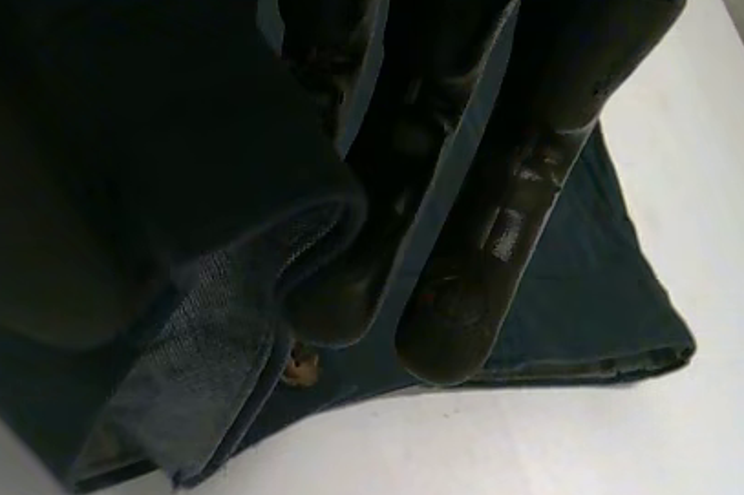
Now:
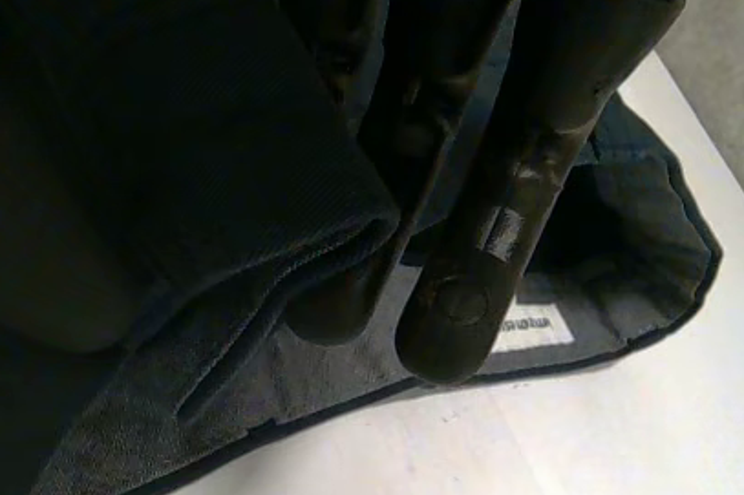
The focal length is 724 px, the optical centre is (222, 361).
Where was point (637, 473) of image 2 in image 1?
[628, 480]
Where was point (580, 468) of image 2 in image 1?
[570, 469]
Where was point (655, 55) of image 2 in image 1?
out of view
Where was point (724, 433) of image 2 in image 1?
[733, 452]
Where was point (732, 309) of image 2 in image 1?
out of view
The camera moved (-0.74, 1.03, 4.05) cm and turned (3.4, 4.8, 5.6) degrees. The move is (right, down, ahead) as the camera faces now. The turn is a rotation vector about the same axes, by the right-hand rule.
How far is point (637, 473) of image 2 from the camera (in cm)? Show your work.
Same point in image 1: (628, 480)
Lens distortion: small
With the camera's turn undone = (628, 480) rotated by (-3.4, -4.8, -5.6) degrees = (566, 482)
Shift in x = 566 - 637 = -71 px
Pixels from centre = 566 - 222 = 344 px
Depth = (focal length * move right - pixels from centre * move ahead) / shift = (724 * (-0.74) - 344 * 4.05) / (-71) = (-535.76 - 1393.2) / (-71) = -1928.96 / (-71) = 27.2 cm
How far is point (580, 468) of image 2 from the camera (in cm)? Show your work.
Same point in image 1: (570, 469)
Lens distortion: small
With the camera's turn undone = (570, 469) rotated by (-3.4, -4.8, -5.6) degrees = (511, 478)
Shift in x = 511 - 580 = -69 px
Pixels from centre = 511 - 222 = 289 px
Depth = (focal length * move right - pixels from centre * move ahead) / shift = (724 * (-0.74) - 289 * 4.05) / (-69) = (-535.76 - 1170.45) / (-69) = -1706.21 / (-69) = 24.7 cm
